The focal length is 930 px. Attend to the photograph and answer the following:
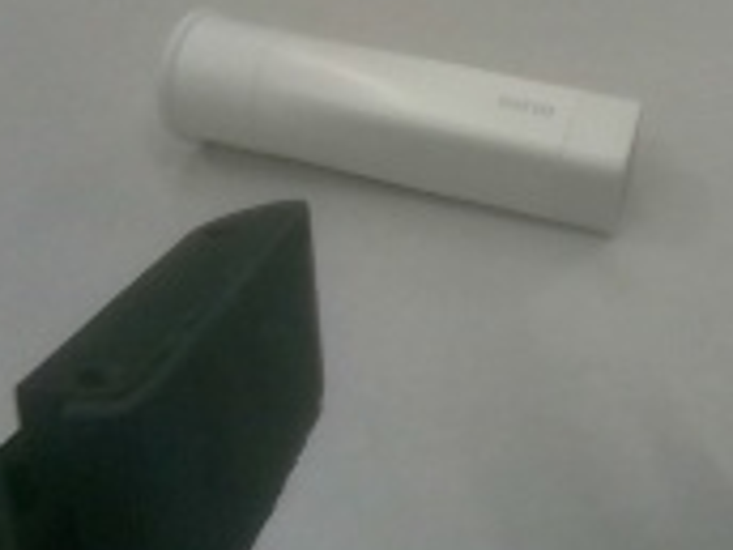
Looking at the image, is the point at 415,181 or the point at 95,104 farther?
the point at 95,104

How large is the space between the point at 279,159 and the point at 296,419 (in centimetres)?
10.9

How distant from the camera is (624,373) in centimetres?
15.7

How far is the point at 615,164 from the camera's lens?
15.8 cm

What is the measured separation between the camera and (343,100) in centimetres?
17.4

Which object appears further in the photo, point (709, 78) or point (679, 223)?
point (709, 78)

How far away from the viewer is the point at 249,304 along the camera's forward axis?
3.33 inches

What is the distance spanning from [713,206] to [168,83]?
0.11m

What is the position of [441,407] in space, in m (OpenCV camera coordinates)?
(0.013, 0.022, 0.160)

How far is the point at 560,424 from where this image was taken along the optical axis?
0.15 m

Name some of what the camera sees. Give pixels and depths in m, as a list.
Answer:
- short white tube (402, 117): 0.171 m

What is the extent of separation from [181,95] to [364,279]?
5.0cm

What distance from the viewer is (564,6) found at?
21.4 centimetres

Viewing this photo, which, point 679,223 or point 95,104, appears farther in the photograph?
point 95,104

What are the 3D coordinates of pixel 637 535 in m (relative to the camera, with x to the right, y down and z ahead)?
(0.042, 0.040, 0.142)

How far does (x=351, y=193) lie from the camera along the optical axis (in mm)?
189

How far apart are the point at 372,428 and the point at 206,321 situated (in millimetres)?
85

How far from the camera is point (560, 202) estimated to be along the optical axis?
0.552 ft
